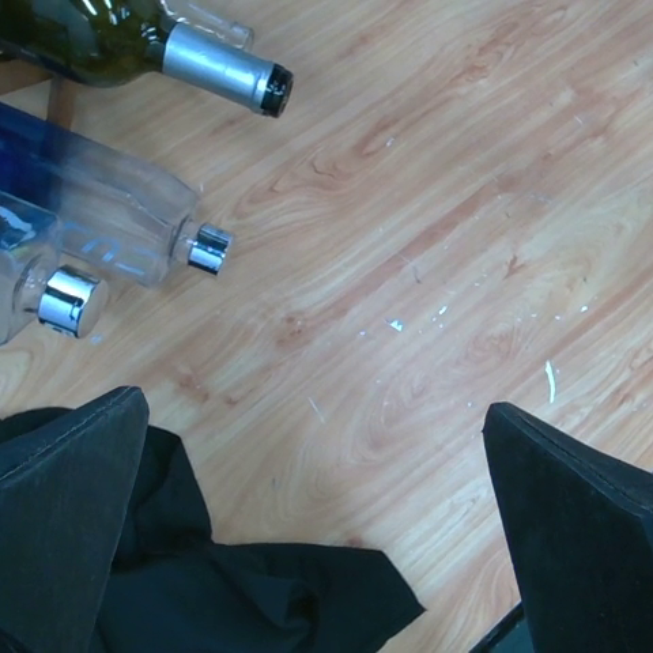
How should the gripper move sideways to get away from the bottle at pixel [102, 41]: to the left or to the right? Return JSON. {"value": "right"}
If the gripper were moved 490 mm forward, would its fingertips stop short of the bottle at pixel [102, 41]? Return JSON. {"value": false}
